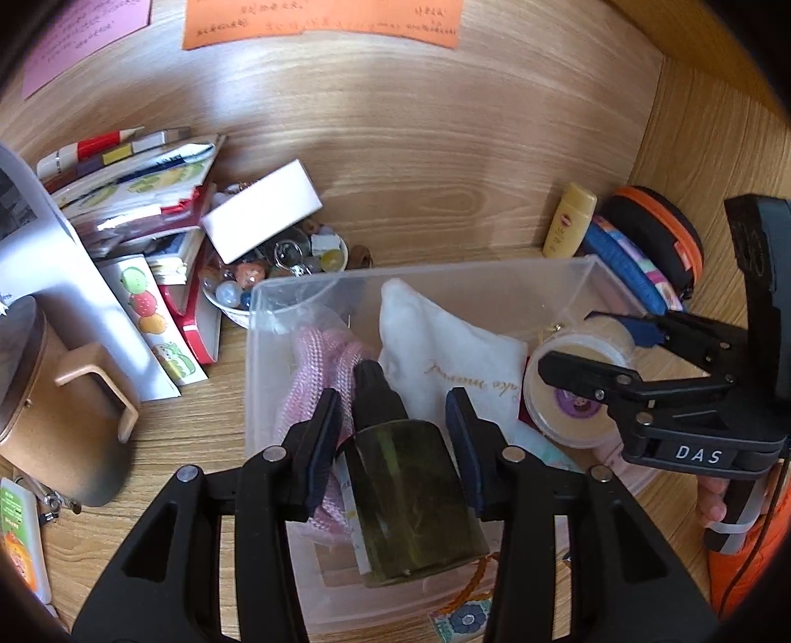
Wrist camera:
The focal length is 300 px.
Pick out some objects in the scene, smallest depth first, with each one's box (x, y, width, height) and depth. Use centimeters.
pink knitted fabric: [274, 326, 100, 219]; 13.4 cm
white fabric pouch: [379, 278, 201, 193]; 14.1 cm
white rectangular box: [202, 160, 120, 104]; 15.8 cm
red notebook: [174, 241, 47, 124]; 16.1 cm
white bowl: [203, 238, 146, 91]; 17.4 cm
clear plastic bin: [246, 256, 398, 378]; 22.0 cm
yellow bottle: [542, 183, 55, 75]; 28.8 cm

